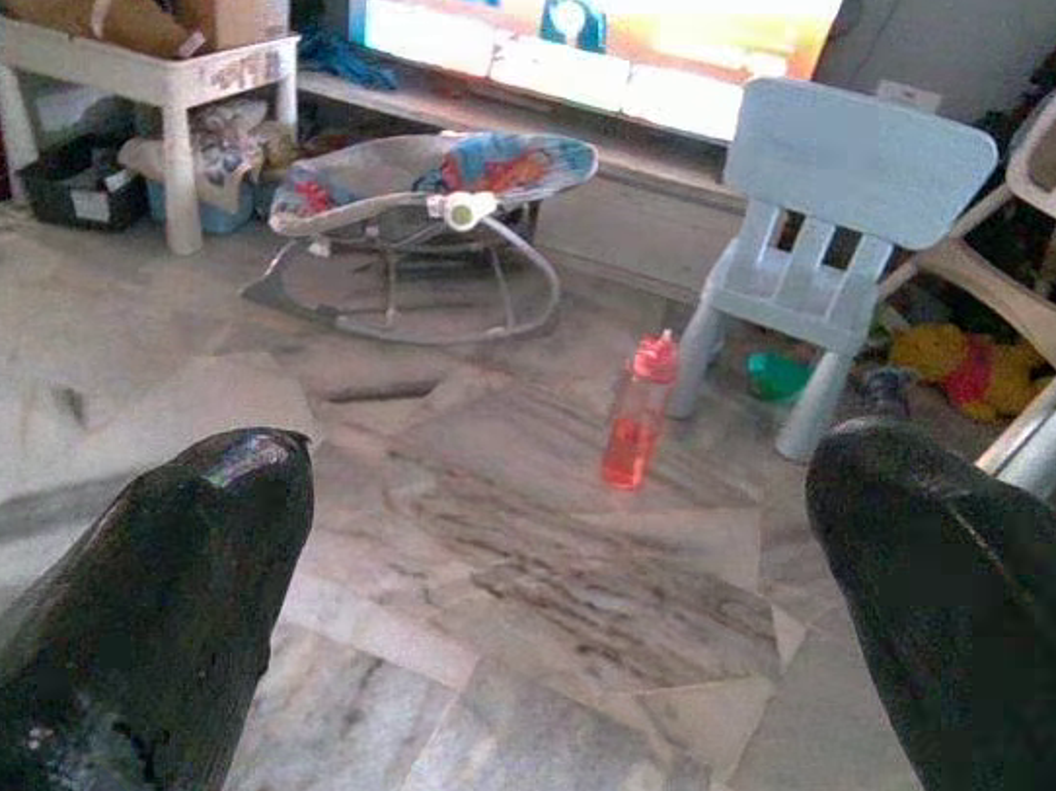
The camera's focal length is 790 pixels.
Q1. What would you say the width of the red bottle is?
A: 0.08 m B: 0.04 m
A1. A

